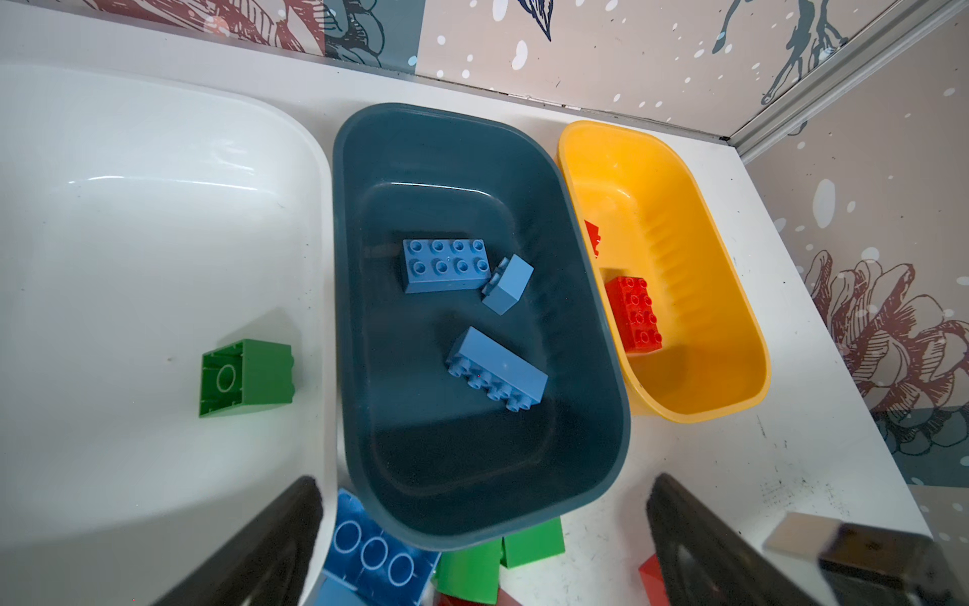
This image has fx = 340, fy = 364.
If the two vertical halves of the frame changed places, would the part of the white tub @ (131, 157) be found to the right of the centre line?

yes

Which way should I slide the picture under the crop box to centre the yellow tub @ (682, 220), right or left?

left

